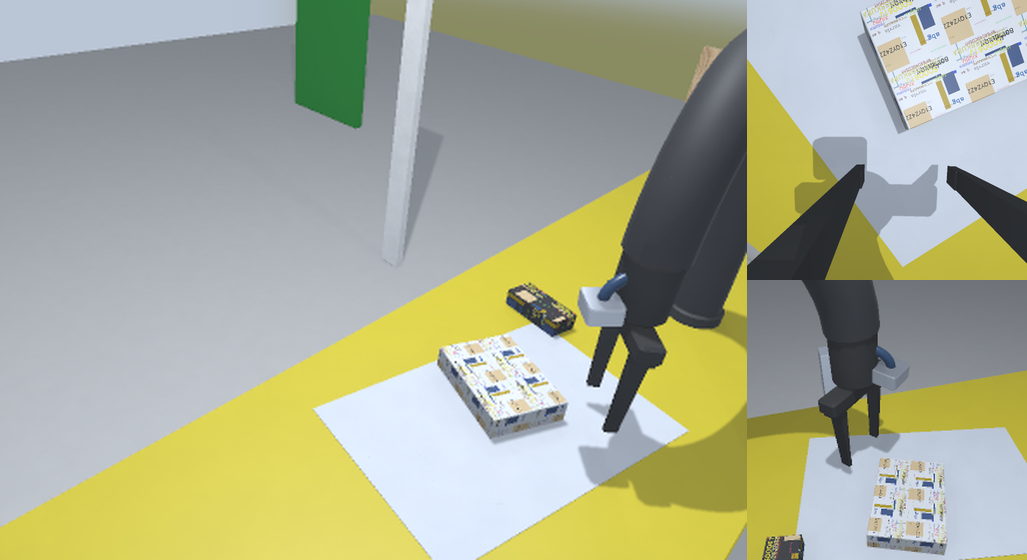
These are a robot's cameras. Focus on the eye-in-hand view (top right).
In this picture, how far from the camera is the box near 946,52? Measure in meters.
0.141 meters

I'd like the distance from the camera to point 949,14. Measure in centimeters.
13.8 centimeters

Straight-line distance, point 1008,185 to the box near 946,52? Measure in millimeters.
161 millimeters

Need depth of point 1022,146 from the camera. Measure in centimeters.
18.1 centimeters

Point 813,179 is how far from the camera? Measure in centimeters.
18.7 centimeters

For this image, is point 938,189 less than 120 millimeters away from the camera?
no

